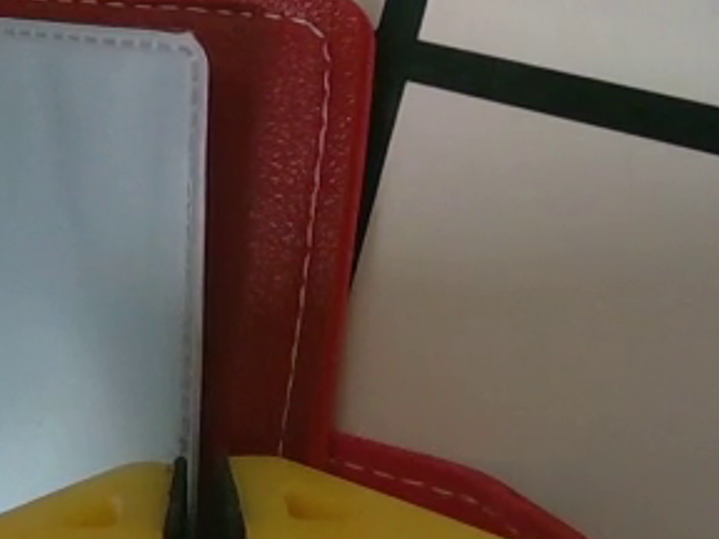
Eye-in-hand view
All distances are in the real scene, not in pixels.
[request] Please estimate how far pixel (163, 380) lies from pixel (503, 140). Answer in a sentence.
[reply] Pixel (163, 380) and pixel (503, 140) sit about 39 mm from each other.
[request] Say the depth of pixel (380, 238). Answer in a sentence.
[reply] Looking through the camera, pixel (380, 238) is about 95 mm away.
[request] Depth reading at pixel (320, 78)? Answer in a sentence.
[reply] Pixel (320, 78) lies at roughly 92 mm from the camera.
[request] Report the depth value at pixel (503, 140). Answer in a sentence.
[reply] Pixel (503, 140) appears at a camera distance of 91 mm.
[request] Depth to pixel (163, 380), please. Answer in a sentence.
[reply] The photo places pixel (163, 380) at a depth of 95 mm.
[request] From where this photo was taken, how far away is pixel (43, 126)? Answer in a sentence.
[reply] From the look of it, pixel (43, 126) is 95 mm from the camera.
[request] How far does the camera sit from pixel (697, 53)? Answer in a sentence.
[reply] Pixel (697, 53) lies at roughly 86 mm from the camera.
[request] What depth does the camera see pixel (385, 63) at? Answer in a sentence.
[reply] The depth of pixel (385, 63) is 93 mm.
